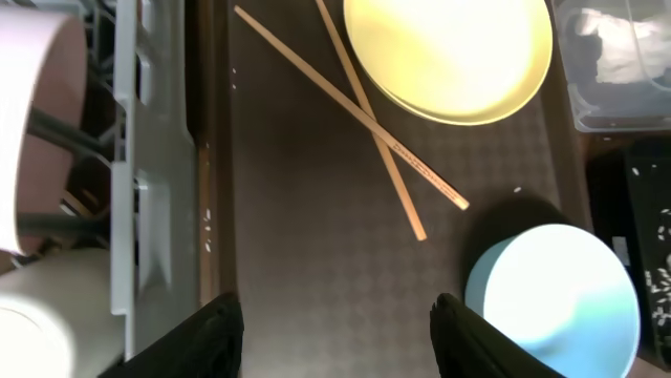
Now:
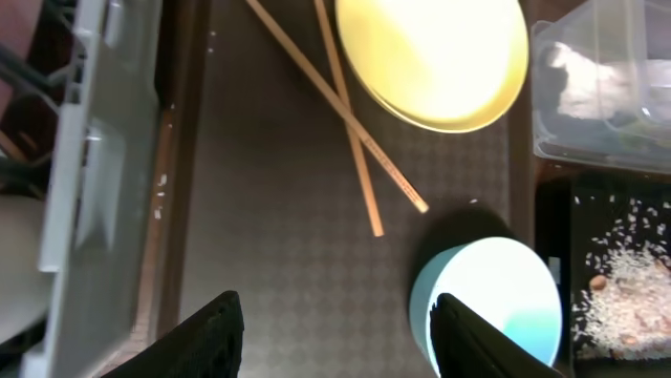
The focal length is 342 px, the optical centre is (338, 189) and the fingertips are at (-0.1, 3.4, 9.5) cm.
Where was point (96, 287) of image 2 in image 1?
[162, 322]
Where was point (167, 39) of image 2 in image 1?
[194, 84]
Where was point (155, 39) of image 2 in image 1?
[183, 87]
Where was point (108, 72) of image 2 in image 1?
[146, 127]
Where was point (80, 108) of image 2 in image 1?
[127, 164]
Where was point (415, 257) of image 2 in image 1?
[463, 256]
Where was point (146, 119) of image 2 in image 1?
[185, 161]
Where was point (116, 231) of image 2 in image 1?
[172, 268]
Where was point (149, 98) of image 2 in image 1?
[185, 142]
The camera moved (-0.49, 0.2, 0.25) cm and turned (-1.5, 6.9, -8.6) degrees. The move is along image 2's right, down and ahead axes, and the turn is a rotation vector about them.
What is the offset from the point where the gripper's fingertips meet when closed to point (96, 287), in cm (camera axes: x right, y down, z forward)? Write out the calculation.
Same point in image 1: (162, 322)
Lens distortion: small
With the camera's turn undone = (162, 322) rotated by (1.5, -6.9, 8.6) degrees = (89, 289)
Shift in x = 89 - 96 = -7 px, too small to triangulate
Depth by eye ~ 15.6 cm
Right of the camera ~ -11.2 cm
Down from the camera ~ 4.5 cm
Offset = (right, down, depth) - fingertips = (-11.2, 4.5, 15.6) - (-0.1, 3.4, 9.5) = (-11.1, 1.1, 6.1) cm
Between the fingers? no
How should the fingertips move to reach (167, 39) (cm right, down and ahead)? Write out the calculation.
Same point in image 1: (194, 84)
Lens distortion: small
With the camera's turn undone = (194, 84) rotated by (1.5, -6.9, 8.6) degrees = (161, 43)
Shift in x = 161 - 167 = -6 px, too small to triangulate
Depth by eye ~ 23.2 cm
Right of the camera ~ -11.8 cm
Down from the camera ~ -10.3 cm
Offset = (right, down, depth) - fingertips = (-11.8, -10.3, 23.2) - (-0.1, 3.4, 9.5) = (-11.7, -13.7, 13.7) cm
Between the fingers? no
